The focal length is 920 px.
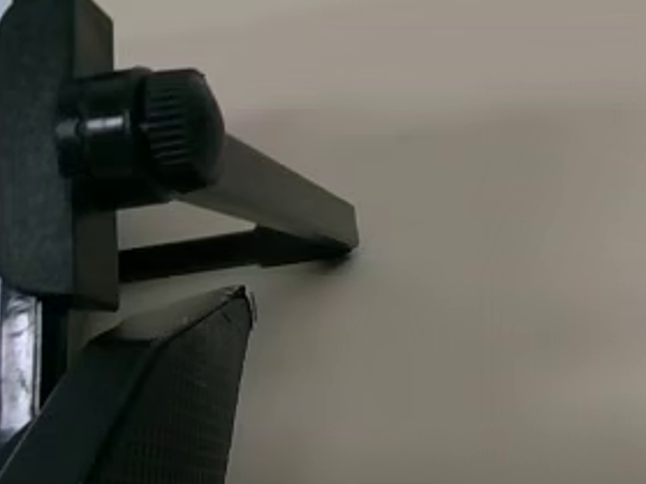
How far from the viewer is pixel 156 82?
10.0 cm

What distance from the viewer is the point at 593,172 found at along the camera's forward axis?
0.213m

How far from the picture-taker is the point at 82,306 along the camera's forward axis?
9.9cm

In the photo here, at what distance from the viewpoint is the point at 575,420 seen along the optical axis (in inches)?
6.85

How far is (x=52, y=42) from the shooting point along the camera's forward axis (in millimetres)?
104

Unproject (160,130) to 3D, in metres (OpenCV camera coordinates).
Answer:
(-0.016, -0.011, 0.098)

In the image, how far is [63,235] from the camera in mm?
97

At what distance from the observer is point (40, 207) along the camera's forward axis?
0.098 metres

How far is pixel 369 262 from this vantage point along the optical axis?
212 mm

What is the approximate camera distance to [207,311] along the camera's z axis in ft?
0.329

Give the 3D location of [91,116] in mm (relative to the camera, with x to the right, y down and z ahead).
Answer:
(-23, -13, 98)
